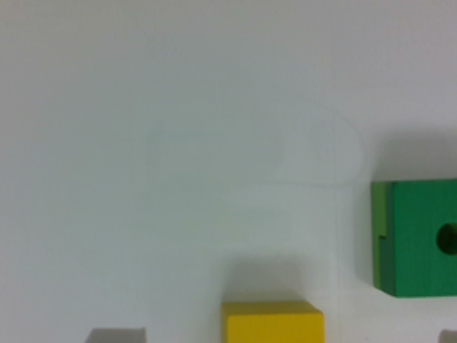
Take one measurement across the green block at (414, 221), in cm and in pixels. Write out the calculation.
True span: about 5.5 cm
Edges: (414, 181), (414, 295)
Span in pixels = 295 - 181 = 114 px
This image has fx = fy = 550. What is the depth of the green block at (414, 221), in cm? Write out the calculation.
Distance from the camera = focal length * true span / span in pixels = 550 * 5.5 / 114 = 26.5 cm
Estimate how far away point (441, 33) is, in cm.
29.1
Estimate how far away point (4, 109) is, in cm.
29.0
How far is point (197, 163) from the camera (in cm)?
29.2
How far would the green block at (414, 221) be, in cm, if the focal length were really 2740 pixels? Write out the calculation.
Distance from the camera = focal length * true span / span in pixels = 2740 * 5.5 / 114 = 132.2 cm
